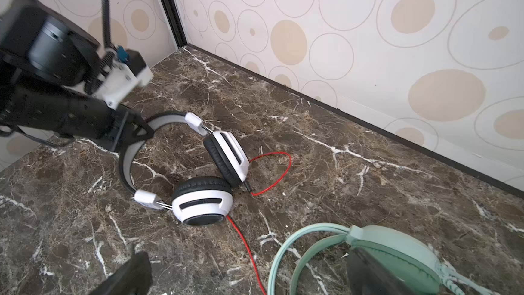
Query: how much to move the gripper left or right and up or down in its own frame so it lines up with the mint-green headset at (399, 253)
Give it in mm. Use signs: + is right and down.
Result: 182, 134
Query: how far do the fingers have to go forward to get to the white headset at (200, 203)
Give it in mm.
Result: 165
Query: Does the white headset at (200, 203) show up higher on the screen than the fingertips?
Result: yes
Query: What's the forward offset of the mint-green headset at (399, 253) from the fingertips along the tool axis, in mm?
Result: 99
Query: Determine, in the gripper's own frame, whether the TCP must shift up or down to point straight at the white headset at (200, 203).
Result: down
